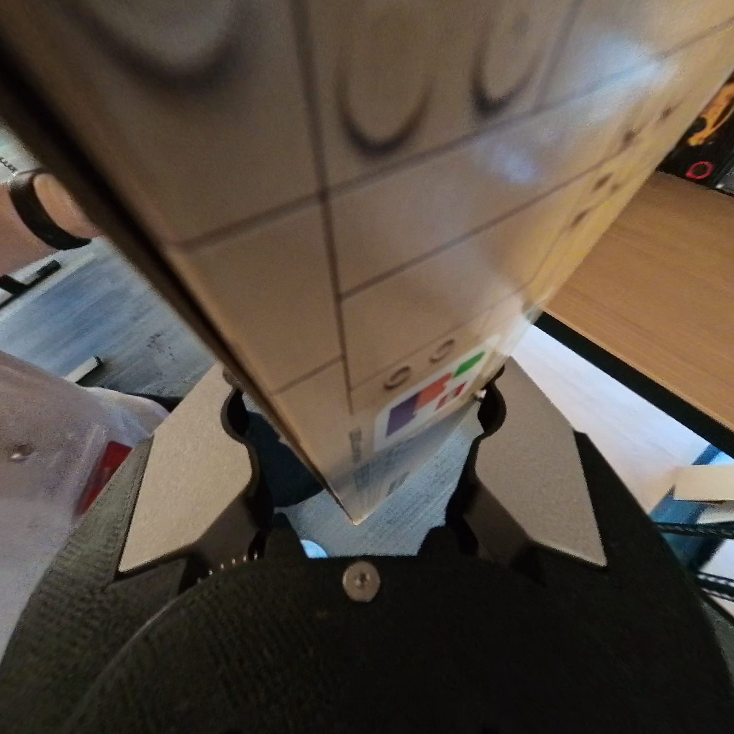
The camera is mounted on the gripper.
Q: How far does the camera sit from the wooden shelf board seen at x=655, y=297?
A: about 51.9 centimetres
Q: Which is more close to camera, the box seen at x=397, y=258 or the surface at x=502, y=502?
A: the box seen at x=397, y=258
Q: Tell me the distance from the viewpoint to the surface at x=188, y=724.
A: about 3.7 centimetres
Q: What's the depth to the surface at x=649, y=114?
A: about 4.9 centimetres
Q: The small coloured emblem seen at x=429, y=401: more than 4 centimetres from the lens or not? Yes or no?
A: yes
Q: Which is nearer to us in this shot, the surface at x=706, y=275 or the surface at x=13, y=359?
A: the surface at x=13, y=359
